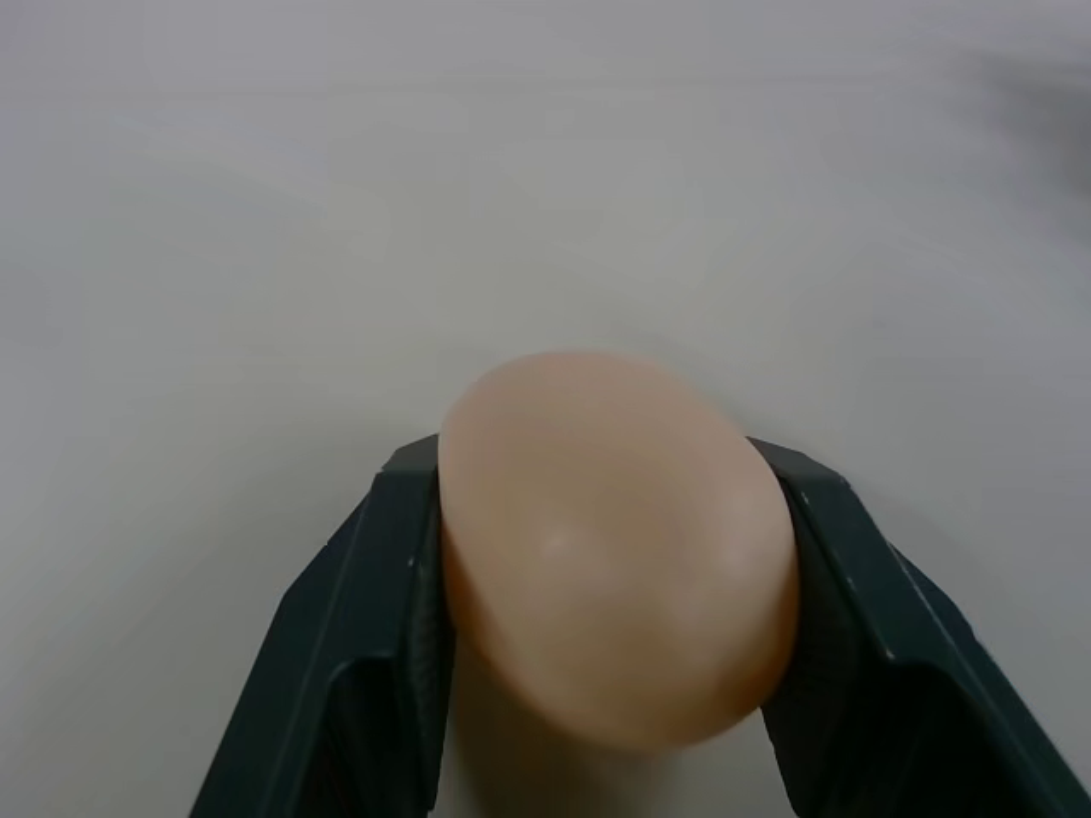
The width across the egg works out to 0.036 meters.
